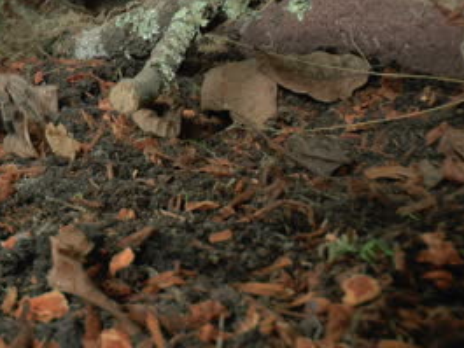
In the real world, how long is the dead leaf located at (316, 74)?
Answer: 7.2 cm.
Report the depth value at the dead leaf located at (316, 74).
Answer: 69.4 cm.
